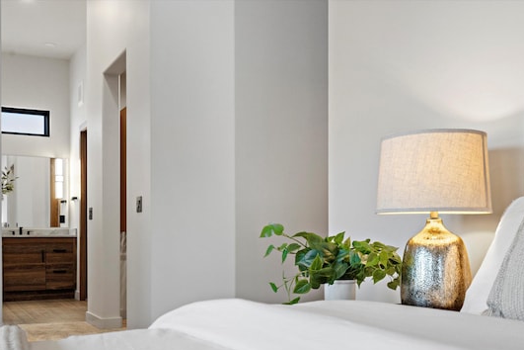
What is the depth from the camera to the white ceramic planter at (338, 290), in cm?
214.3
